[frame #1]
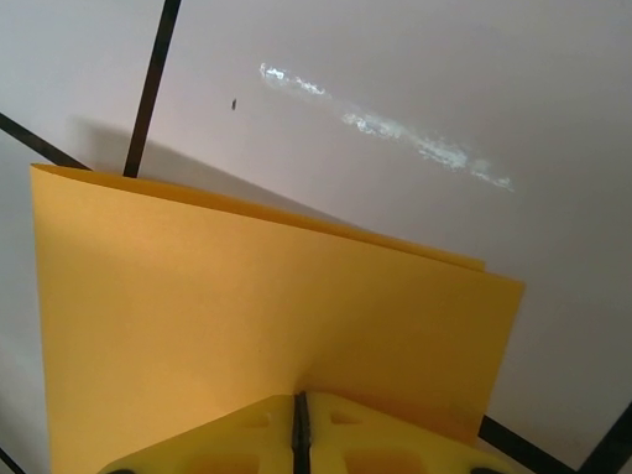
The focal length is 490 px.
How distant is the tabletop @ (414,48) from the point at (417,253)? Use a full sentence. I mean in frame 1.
The 3D distance between the point at (417,253) and the tabletop @ (414,48) comes to 3.1cm.
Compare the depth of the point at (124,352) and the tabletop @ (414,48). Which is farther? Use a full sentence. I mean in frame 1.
Comparing how far the point at (124,352) and the tabletop @ (414,48) are from the camera, the farther is the point at (124,352).
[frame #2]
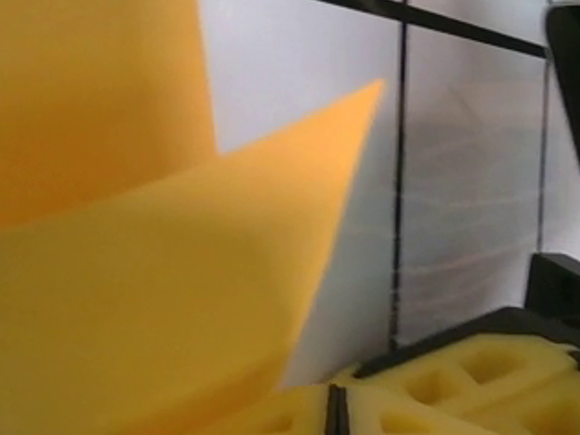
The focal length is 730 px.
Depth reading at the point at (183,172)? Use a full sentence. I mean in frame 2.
The camera sees the point at (183,172) at a depth of 9.5cm.
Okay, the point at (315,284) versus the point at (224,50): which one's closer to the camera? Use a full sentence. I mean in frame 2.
Of the two, the point at (315,284) and the point at (224,50), the one nearest the camera is the point at (224,50).
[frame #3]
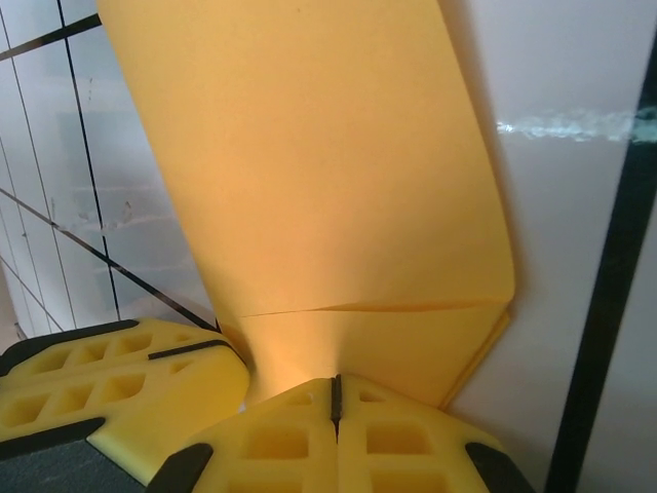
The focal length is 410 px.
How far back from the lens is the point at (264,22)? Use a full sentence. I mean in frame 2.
The point at (264,22) lies at roughly 11.4cm from the camera.
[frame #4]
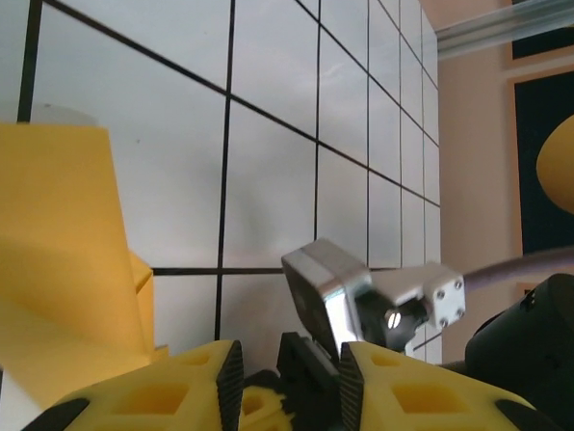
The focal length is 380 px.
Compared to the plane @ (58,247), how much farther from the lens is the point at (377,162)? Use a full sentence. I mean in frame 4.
Relative to the plane @ (58,247), the point at (377,162) is further back by 26.8cm.
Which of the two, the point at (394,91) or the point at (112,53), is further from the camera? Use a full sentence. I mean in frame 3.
Seen from the camera, of the point at (394,91) and the point at (112,53) the further one is the point at (112,53).
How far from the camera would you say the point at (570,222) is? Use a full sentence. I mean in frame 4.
The camera sees the point at (570,222) at a depth of 58.1cm.
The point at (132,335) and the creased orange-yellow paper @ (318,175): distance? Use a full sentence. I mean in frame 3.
From the point at (132,335) to the creased orange-yellow paper @ (318,175) it is 8.5cm.
